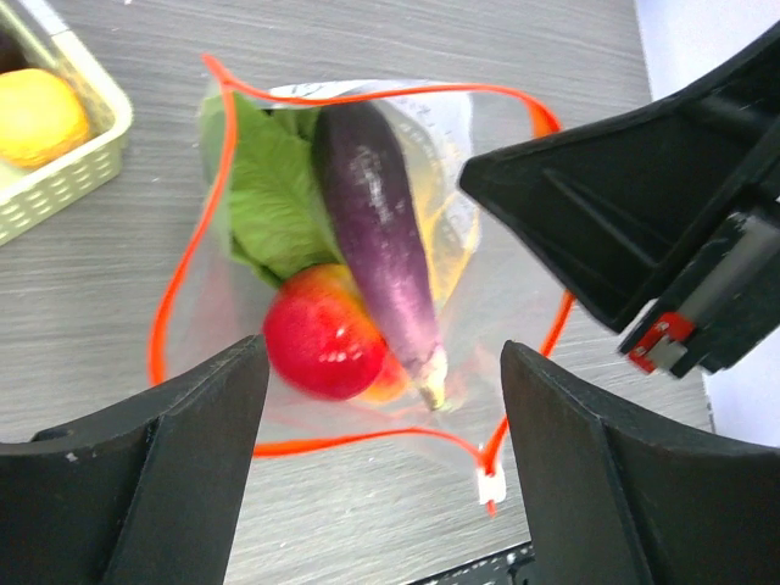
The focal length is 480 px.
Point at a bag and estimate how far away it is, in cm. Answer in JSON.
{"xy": [210, 301], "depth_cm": 36.4}
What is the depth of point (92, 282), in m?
0.334
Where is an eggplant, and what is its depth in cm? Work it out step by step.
Position in the image: (358, 163)
Opposite edges: (348, 266), (423, 247)
Span in the image = √((423 - 348)² + (266 - 247)²) = 77 px
Real span ≈ 3.8 cm
Distance from the camera = focal length × real span / span in the image = 480 × 3.8 / 77 = 23.7 cm
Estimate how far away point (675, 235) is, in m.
0.131
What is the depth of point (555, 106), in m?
0.565
